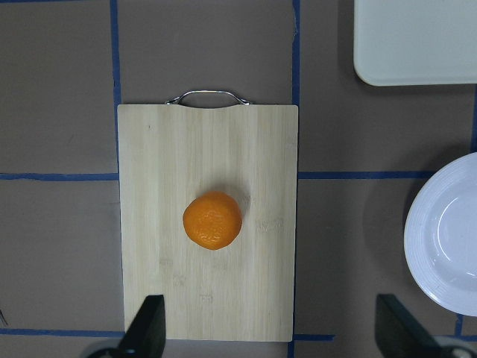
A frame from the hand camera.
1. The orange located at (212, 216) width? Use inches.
2.7
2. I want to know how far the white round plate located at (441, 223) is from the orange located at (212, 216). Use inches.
12.1
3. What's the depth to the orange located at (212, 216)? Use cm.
40.6
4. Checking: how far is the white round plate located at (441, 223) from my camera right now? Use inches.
18.1
